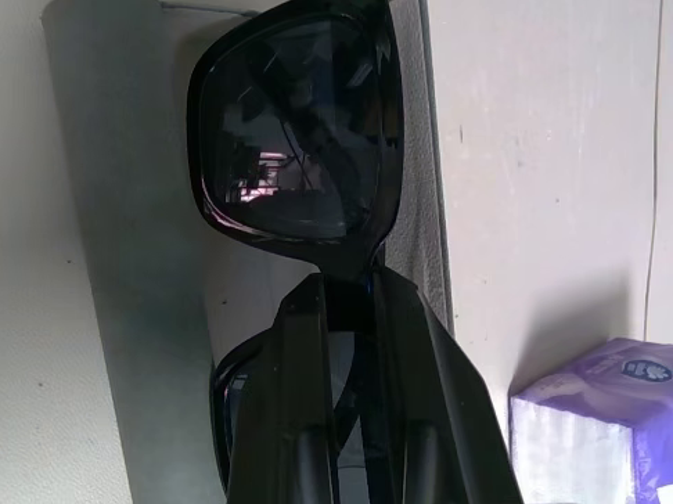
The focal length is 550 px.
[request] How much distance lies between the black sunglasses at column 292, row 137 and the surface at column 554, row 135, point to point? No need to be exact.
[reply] 195 mm
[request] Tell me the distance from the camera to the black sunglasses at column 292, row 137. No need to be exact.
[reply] 120 mm
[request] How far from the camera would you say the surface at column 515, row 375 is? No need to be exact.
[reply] 269 mm
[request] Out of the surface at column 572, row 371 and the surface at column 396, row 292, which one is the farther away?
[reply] the surface at column 572, row 371
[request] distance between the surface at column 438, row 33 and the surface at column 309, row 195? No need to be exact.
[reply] 124 mm
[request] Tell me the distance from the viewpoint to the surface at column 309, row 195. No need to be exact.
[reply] 122 mm
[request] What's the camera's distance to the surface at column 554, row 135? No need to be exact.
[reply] 273 mm
